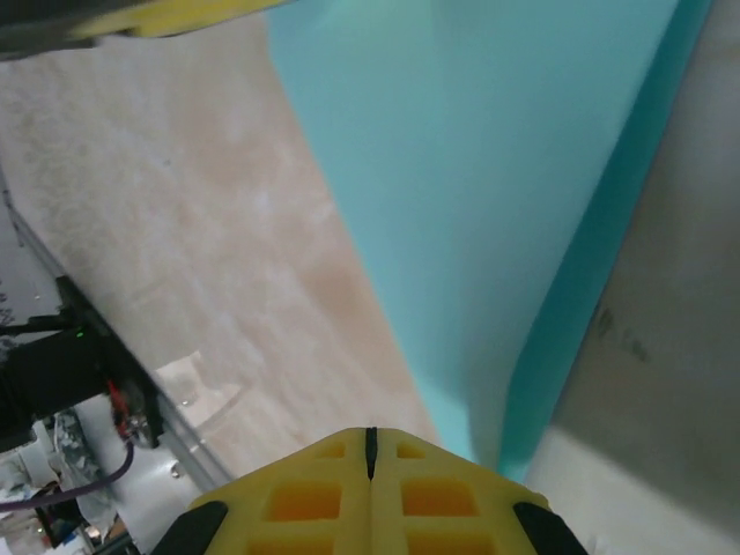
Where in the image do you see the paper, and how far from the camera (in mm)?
(486, 174), 89 mm

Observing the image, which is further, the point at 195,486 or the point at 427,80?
the point at 195,486

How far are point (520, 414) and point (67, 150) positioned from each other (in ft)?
1.059

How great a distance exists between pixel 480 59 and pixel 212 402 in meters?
0.224

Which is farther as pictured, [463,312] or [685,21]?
[463,312]

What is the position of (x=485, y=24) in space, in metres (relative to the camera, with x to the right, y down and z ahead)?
(0.020, -0.045, 0.079)

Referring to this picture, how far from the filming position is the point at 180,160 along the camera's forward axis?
0.592 ft

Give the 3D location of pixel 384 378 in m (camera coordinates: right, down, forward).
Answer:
(0.004, 0.028, 0.133)

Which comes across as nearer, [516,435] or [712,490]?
[712,490]

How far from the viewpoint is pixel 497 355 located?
101 millimetres

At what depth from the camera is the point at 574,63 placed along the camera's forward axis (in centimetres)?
7.1

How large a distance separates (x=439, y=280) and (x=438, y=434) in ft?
0.149

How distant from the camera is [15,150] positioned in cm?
41.6

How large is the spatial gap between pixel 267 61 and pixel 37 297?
0.658m

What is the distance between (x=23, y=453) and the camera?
1.148 m

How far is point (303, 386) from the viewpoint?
16.9 centimetres

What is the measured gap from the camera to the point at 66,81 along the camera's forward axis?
25.1 cm

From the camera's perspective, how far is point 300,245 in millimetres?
141
